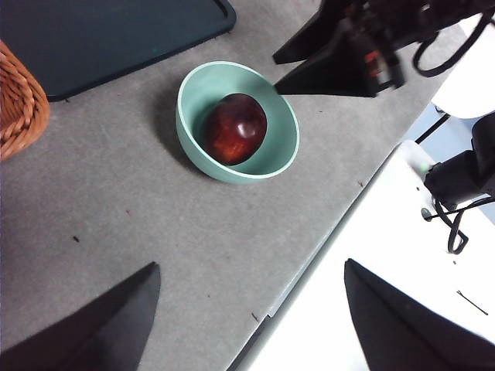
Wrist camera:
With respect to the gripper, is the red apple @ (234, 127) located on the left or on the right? left
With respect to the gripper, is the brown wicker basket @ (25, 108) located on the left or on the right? left
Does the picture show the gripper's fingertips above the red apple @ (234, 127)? no
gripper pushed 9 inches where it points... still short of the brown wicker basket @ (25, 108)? no
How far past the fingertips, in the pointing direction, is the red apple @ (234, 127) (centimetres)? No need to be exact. 20 centimetres
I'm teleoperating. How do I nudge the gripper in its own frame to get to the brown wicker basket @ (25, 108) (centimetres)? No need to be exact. 15 centimetres left, 4 centimetres up, 12 centimetres forward
